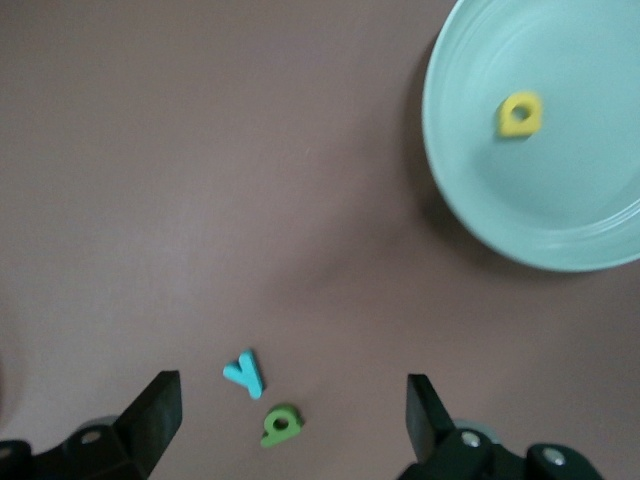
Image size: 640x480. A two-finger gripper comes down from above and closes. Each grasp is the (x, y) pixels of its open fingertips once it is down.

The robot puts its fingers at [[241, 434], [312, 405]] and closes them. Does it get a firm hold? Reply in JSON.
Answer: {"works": true}

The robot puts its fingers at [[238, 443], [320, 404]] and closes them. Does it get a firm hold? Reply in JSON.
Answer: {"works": true}

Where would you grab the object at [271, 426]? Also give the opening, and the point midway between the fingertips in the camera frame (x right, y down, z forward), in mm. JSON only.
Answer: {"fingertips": [[245, 425], [317, 416]], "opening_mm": 55, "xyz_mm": [-31, 134, 287]}

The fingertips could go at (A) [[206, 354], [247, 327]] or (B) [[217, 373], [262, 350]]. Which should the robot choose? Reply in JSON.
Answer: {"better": "B", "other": "misses"}

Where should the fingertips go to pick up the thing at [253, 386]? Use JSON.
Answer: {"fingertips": [[215, 380], [272, 366]]}

